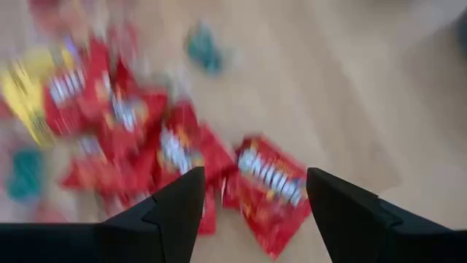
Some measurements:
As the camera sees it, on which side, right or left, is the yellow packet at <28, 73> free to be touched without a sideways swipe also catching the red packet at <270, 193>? left
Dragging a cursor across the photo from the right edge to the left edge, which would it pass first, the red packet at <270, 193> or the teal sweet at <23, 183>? the red packet
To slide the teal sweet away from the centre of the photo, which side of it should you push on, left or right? right
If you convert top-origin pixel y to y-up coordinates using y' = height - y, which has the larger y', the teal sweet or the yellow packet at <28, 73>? the yellow packet
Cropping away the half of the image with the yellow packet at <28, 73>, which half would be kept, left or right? right
